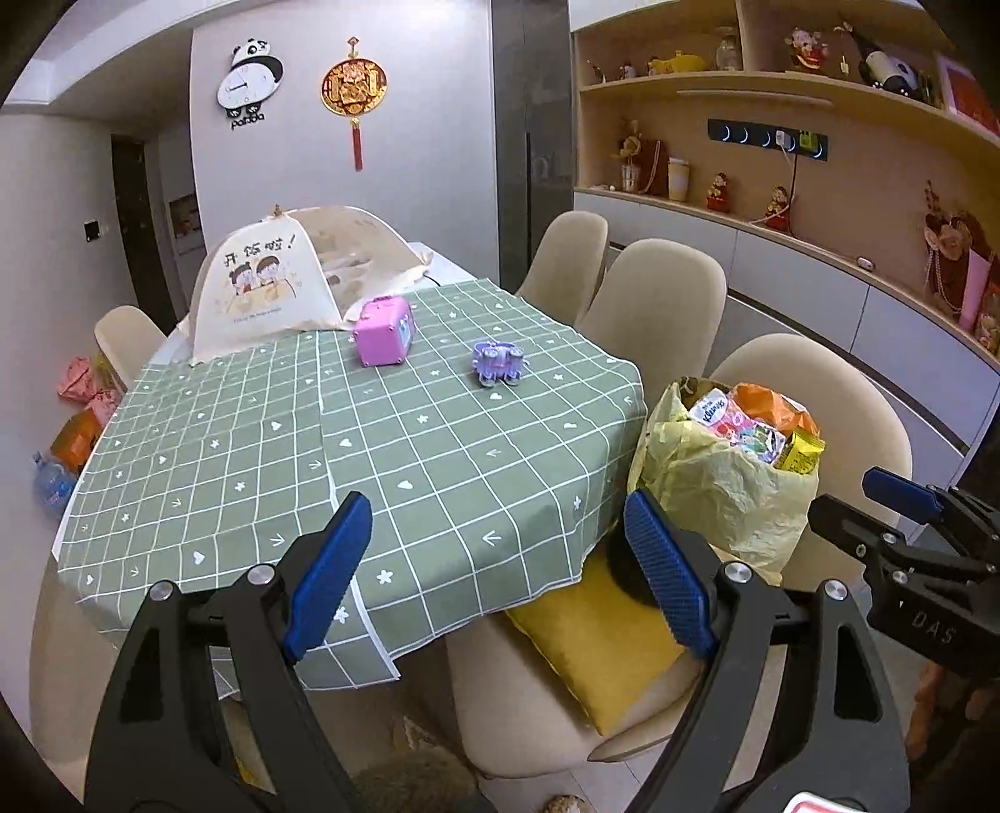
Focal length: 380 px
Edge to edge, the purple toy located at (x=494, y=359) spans 6.9 centimeters.
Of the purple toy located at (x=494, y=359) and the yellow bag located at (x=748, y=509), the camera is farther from the purple toy.
